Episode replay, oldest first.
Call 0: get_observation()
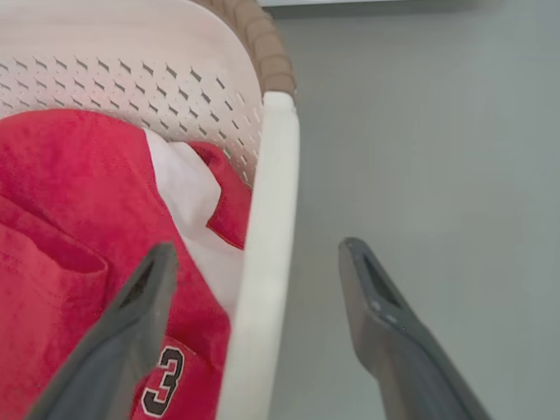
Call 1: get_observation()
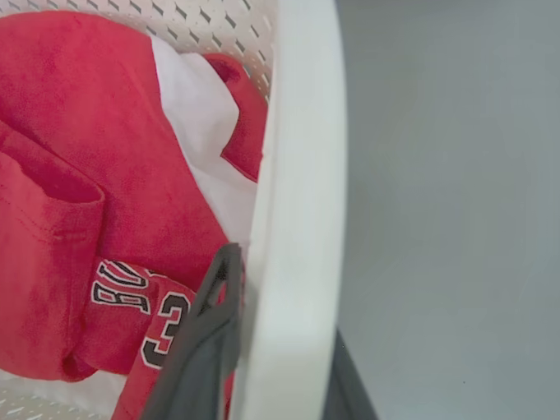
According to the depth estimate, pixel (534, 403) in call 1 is 195 millimeters from the camera.
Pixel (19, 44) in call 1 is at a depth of 171 millimeters.
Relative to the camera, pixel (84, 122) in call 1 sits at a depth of 169 millimeters.
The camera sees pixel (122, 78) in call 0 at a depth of 197 millimeters.
